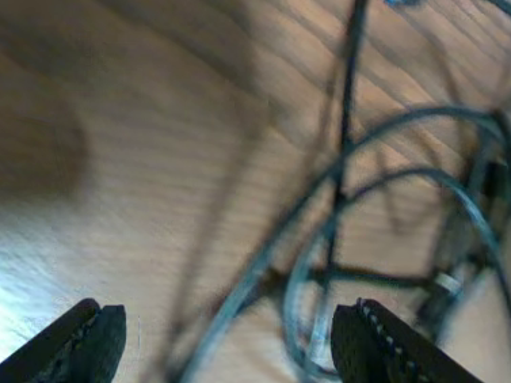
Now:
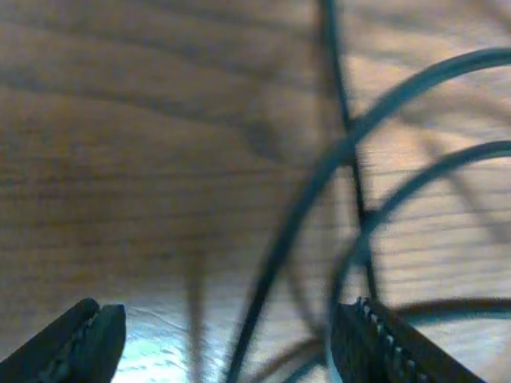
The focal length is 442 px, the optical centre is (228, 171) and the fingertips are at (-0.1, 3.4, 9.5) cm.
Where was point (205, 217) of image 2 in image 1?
[225, 166]
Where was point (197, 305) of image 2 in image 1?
[200, 232]
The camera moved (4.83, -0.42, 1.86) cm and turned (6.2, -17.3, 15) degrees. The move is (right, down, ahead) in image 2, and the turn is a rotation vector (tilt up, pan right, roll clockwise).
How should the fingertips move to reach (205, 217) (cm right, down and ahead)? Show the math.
Same point in image 1: (225, 166)
Lens distortion: small
Corrected for the turn = (225, 166) rotated by (-6.2, 17.3, -15) degrees = (366, 198)
Shift in x = 366 − 205 = 161 px
Pixels from centre = 366 − 228 = 138 px
Depth = (focal length × move right − pixels from centre × move ahead) / shift = (442 × 4.83 − 138 × 1.86) / 161 = (2134.86 − 256.68) / 161 = 1878.18 / 161 = 11.7 cm
Right of the camera = (x − centre x) × depth / focal length = (205 − 228) × 11.7 / 442 = -0.6 cm
Down from the camera = (y − centre y) × depth / focal length = (217 − 171) × 11.7 / 442 = 1.2 cm
Offset = (right, down, depth) − fingertips = (-0.6, 1.2, 11.7) − (-0.1, 3.4, 9.5) = (-0.5, -2.2, 2.2) cm
Would the fingertips close on that exact spot? no
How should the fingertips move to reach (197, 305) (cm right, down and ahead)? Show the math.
Same point in image 1: (200, 232)
Lens distortion: small
Corrected for the turn = (200, 232) rotated by (-6.2, 17.3, -15) degrees = (360, 272)
Shift in x = 360 − 197 = 163 px
Pixels from centre = 360 − 228 = 132 px
Depth = (focal length × move right − pixels from centre × move ahead) / shift = (442 × 4.83 − 132 × 1.86) / 163 = (2134.86 − 245.52) / 163 = 1889.34 / 163 = 11.6 cm
Right of the camera = (x − centre x) × depth / focal length = (197 − 228) × 11.6 / 442 = -0.8 cm
Down from the camera = (y − centre y) × depth / focal length = (305 − 171) × 11.6 / 442 = 3.5 cm
Offset = (right, down, depth) − fingertips = (-0.8, 3.5, 11.6) − (-0.1, 3.4, 9.5) = (-0.7, 0.1, 2.1) cm
Would the fingertips close on that exact spot? no
